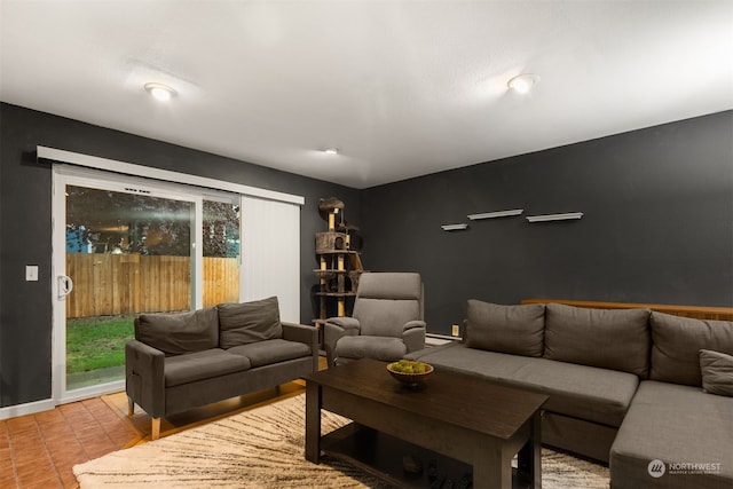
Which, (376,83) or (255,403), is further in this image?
(255,403)

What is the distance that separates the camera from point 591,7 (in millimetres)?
1891

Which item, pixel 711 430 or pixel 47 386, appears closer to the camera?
pixel 711 430

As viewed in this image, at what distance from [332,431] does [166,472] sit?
98 cm

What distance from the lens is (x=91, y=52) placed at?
2.24 meters

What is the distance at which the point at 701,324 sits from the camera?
235 centimetres

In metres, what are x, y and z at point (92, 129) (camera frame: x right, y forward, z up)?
(-2.51, 3.36, 1.05)

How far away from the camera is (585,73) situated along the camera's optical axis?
2.53 m

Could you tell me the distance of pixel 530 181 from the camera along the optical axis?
4230 mm

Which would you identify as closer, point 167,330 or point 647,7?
point 647,7

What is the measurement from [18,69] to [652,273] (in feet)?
17.3

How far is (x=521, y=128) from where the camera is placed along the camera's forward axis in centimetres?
354

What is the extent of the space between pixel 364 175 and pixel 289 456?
3.81m

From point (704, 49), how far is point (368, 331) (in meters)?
3.40

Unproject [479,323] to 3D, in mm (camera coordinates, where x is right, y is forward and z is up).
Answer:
(974, 3170, -682)

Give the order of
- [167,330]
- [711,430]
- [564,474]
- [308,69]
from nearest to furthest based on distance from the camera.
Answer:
[711,430] → [564,474] → [308,69] → [167,330]

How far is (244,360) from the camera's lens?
300cm

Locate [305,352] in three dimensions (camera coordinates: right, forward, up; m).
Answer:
(-0.58, 3.45, -1.01)

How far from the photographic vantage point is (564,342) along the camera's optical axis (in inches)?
108

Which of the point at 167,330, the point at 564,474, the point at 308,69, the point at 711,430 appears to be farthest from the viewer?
the point at 167,330

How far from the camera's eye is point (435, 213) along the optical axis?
5.09 meters

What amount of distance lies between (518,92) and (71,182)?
386 cm

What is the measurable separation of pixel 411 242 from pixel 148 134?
3.47m
